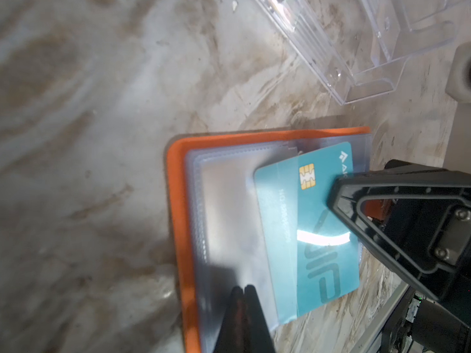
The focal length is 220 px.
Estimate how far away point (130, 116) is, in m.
0.071
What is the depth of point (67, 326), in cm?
6.7
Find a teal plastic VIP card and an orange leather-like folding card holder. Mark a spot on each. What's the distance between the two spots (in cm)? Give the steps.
Teal plastic VIP card: at (306, 241), depth ≈ 11.4 cm
Orange leather-like folding card holder: at (178, 207), depth ≈ 8.4 cm
Offset across the image ≈ 6.1 cm
Depth offset = 11.4 − 8.4 = 3.0 cm
Distance = √(offset across the image² + depth offset²) = √(6.1² + 3.0²) = 6.8 cm
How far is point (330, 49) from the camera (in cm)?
13.5
